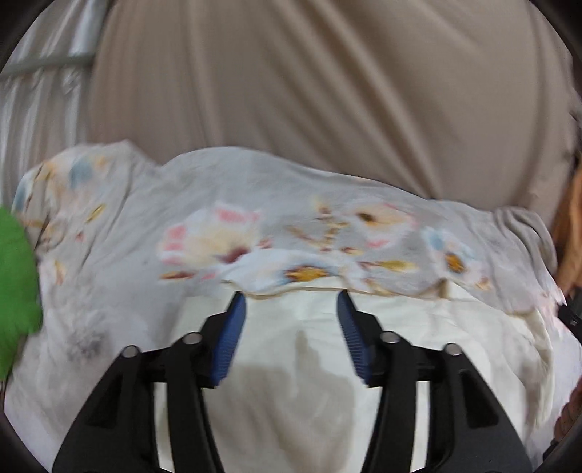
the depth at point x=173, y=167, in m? 0.47 m
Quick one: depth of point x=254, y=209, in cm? 44 cm
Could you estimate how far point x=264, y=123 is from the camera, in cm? 48 cm
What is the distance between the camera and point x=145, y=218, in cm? 38 cm
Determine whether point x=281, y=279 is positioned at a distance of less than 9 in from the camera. No
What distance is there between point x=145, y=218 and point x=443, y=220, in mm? 682 mm
